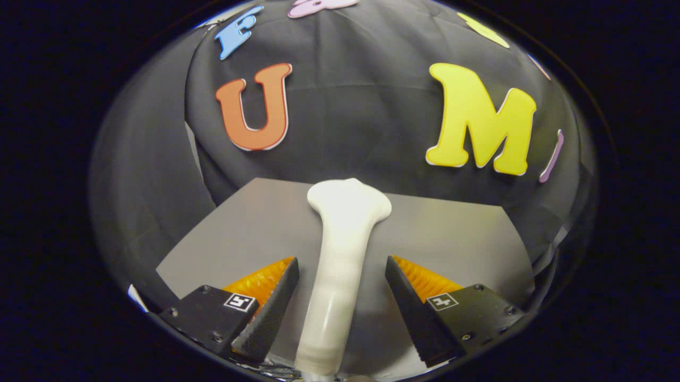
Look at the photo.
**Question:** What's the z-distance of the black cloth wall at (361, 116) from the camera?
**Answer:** The camera is 13.1 inches from the black cloth wall at (361, 116).

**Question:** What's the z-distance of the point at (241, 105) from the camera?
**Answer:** The camera is 12.7 inches from the point at (241, 105).

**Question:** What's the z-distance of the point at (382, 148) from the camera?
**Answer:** The camera is 14.7 inches from the point at (382, 148).

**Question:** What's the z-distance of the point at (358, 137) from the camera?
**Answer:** The camera is 14.3 inches from the point at (358, 137).

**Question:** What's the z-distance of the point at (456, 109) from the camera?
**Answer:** The camera is 11.4 inches from the point at (456, 109).

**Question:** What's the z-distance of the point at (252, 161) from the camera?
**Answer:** The camera is 16.6 inches from the point at (252, 161).

